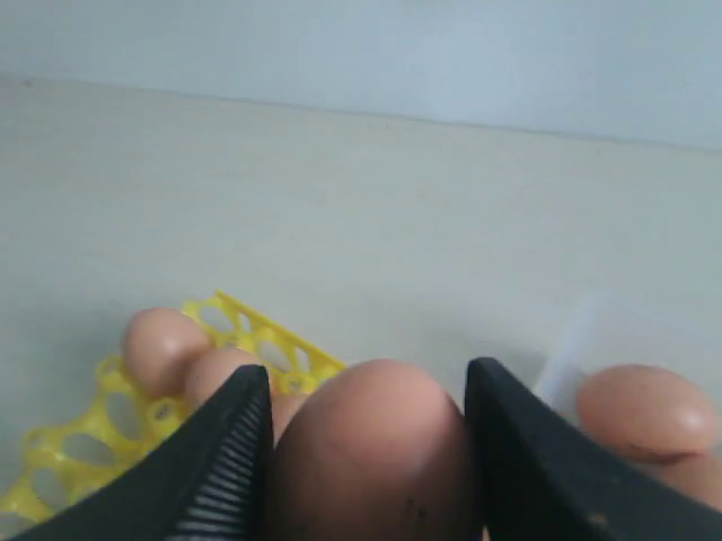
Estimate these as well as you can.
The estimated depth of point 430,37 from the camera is 42.6 centimetres.
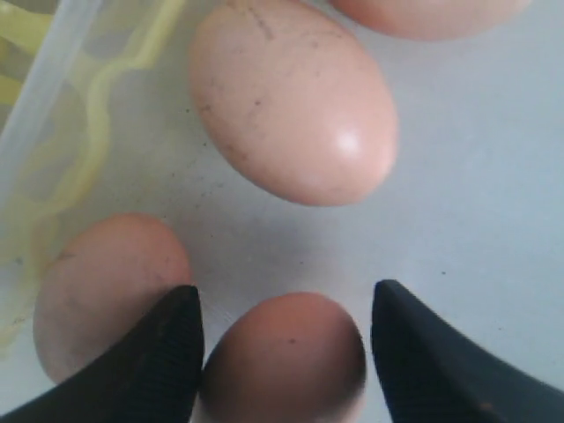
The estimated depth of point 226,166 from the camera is 14.5 centimetres.
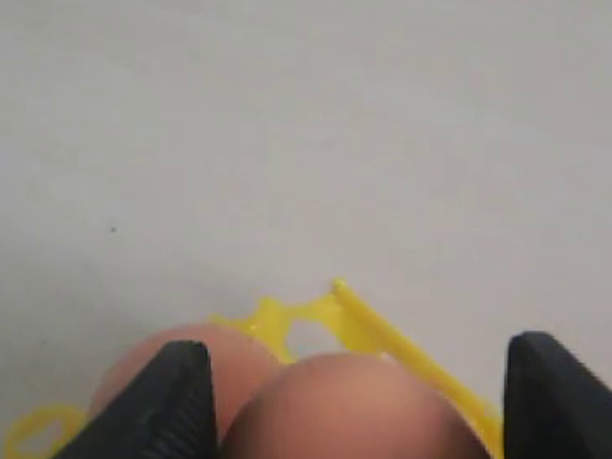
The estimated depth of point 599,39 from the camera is 32.5 centimetres.
